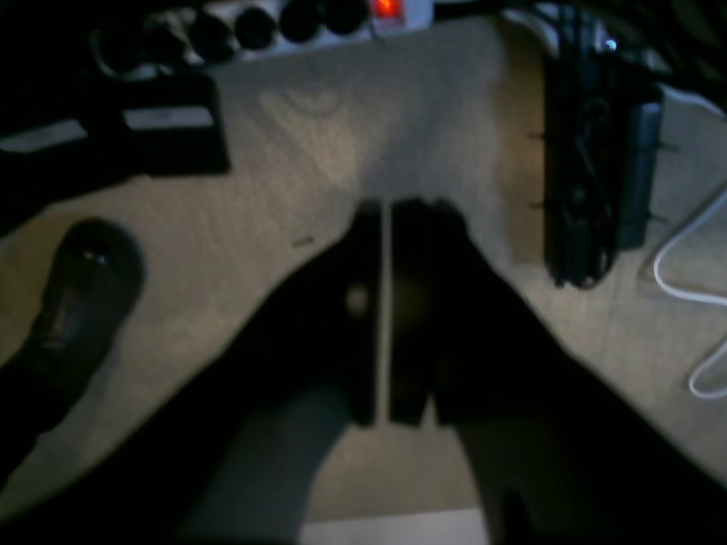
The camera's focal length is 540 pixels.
Question: Camera-to-spot at x=15, y=342 range? Round it.
Answer: 36 in.

Question: Camera-to-power strip at x=291, y=16 range? Round it.
Answer: 19 in.

Question: Camera-to-spot at x=249, y=248 range? Round it.
Answer: 31 in.

Question: Camera-to-spot at x=319, y=174 range? Round it.
Answer: 28 in.

Question: Camera-to-spot at x=68, y=464 range? Round it.
Answer: 43 in.

Question: Camera-to-spot at x=395, y=1 range? Round it.
Answer: 19 in.

